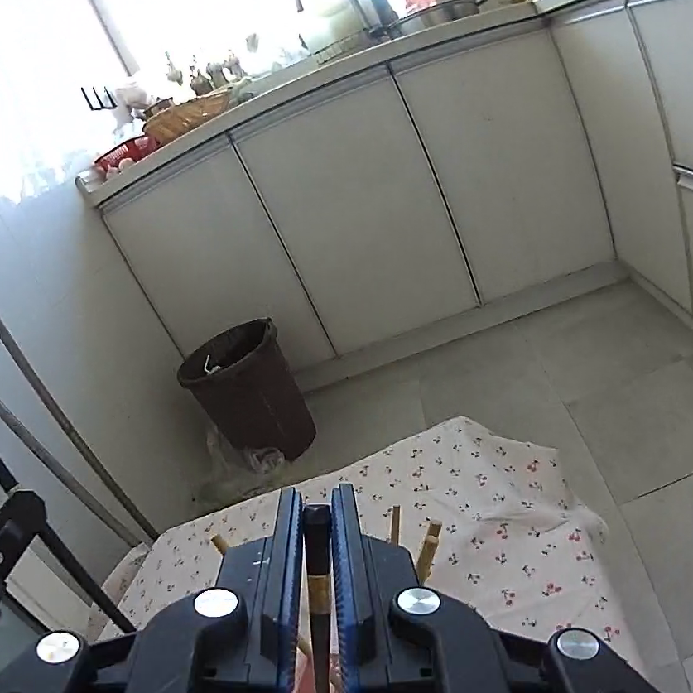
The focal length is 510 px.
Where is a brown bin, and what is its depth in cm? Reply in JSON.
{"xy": [248, 390], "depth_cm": 111.1}
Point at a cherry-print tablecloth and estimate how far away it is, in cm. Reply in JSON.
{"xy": [501, 551], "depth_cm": 46.0}
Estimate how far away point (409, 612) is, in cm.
7.4
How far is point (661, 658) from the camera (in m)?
0.471
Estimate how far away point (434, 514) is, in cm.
53.4
